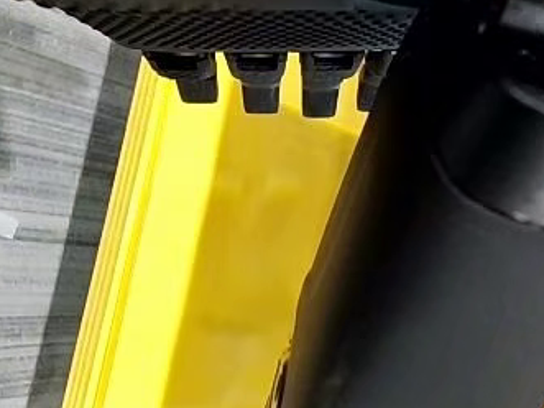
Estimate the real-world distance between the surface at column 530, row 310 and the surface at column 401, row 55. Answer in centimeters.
Close to 3.9 centimeters.
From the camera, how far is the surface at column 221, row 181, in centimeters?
Depth: 62.1 centimeters.
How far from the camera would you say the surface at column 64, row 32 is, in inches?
About 25.9 inches from the camera.
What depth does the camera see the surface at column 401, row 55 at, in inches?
About 2.7 inches.
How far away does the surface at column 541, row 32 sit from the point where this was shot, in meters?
Roughly 0.058 meters.
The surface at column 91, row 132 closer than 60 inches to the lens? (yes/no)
Yes
